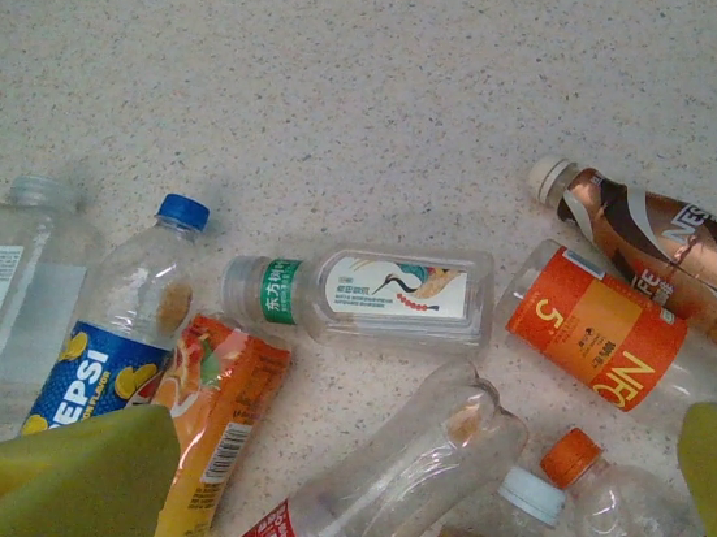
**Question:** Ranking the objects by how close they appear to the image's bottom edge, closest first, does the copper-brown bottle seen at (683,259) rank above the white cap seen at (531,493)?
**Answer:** No

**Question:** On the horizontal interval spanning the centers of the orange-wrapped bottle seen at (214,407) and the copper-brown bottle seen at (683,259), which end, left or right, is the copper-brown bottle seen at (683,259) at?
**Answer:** Right

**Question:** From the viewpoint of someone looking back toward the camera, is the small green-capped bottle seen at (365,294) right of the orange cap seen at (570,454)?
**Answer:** Yes

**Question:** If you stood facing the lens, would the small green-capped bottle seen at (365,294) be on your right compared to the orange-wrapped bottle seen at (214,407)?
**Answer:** No

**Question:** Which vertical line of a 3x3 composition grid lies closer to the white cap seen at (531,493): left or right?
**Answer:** Right

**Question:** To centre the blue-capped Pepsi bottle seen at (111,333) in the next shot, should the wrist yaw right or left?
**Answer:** Left

